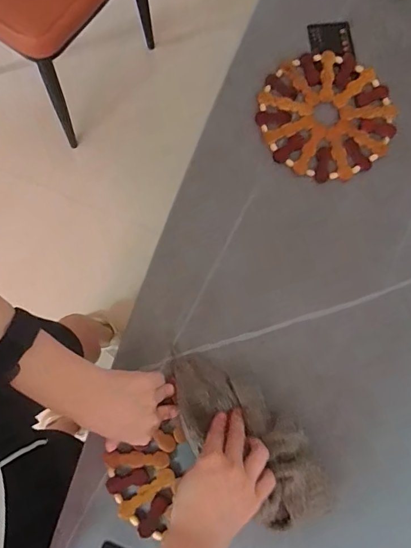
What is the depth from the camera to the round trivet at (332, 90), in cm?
51.6
